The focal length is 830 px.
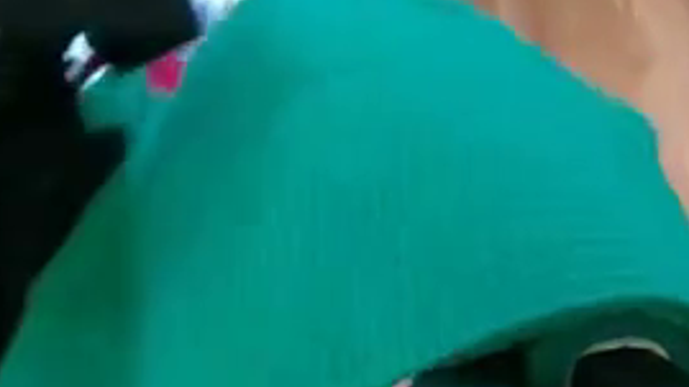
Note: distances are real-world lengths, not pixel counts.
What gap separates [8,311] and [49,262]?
11mm

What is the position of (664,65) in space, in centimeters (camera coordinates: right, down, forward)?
(17.1, -6.9, 42.7)

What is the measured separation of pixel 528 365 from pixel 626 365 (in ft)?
0.033

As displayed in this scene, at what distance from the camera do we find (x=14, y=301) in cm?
14.8

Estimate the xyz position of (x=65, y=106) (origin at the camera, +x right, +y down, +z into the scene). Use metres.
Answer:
(-0.046, -0.014, 0.143)

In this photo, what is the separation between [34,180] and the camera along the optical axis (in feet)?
0.477

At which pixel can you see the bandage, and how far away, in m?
(600,329), 0.087 m

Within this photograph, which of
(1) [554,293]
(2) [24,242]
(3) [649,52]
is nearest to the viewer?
(1) [554,293]

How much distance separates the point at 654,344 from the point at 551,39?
43.8 centimetres

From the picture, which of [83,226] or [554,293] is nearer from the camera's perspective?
[554,293]

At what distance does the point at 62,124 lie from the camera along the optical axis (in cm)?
14.4

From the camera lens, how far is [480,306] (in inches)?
3.53

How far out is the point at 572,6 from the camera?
50.6cm

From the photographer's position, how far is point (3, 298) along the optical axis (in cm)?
14.7

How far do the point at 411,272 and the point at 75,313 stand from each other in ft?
0.240

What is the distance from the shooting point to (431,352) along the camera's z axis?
9.0 centimetres

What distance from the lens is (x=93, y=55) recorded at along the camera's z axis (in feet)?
0.387

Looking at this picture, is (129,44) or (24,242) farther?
(24,242)
